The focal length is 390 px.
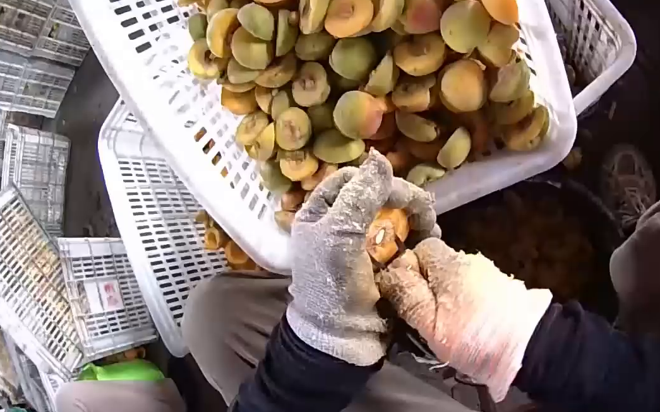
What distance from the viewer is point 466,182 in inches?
13.81

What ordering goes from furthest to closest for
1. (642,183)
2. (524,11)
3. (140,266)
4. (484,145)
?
(140,266)
(642,183)
(484,145)
(524,11)

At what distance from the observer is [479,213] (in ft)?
1.862

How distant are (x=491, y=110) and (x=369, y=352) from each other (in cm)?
26.6

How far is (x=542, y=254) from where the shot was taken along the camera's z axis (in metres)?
0.502

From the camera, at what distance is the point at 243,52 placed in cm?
38.4

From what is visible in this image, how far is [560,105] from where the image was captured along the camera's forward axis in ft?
0.941

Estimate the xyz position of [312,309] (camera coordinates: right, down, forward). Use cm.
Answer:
(-1.2, 6.0, 22.4)

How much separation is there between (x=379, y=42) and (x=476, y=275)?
26.6 centimetres

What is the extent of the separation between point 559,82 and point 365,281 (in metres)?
0.227

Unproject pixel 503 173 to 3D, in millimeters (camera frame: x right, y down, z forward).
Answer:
(159, -29, 333)

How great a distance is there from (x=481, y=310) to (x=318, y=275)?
0.304 feet

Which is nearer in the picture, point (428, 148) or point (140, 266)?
point (428, 148)

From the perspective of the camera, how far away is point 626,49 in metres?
0.290

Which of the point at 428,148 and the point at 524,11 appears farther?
the point at 428,148

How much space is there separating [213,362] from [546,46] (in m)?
0.416

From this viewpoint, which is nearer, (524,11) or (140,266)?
(524,11)

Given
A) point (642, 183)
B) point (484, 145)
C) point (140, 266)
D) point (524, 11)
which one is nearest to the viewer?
point (524, 11)

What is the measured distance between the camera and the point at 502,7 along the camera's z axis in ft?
0.891

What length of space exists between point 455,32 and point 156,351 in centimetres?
145.8

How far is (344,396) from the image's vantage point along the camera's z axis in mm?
257

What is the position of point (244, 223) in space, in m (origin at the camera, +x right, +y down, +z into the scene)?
(-0.095, 0.021, 0.424)

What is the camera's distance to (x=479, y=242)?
573mm
